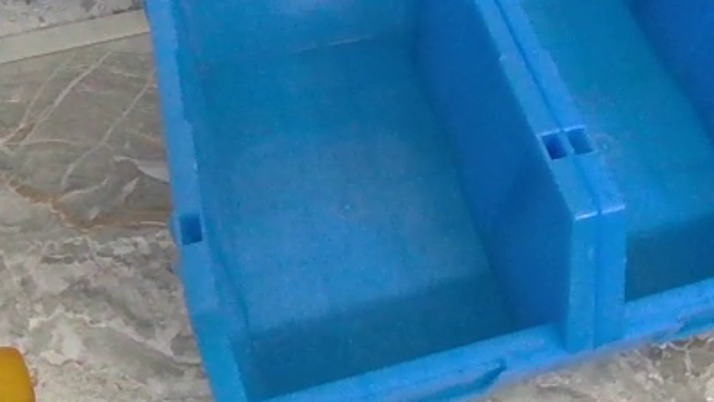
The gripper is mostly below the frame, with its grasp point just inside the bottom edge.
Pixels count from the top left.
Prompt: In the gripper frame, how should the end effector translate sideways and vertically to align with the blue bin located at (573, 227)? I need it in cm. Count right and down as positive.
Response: 7.3, 7.6

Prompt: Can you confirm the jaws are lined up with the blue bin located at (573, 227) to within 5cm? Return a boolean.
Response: false

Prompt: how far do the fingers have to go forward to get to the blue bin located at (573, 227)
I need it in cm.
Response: 14.9

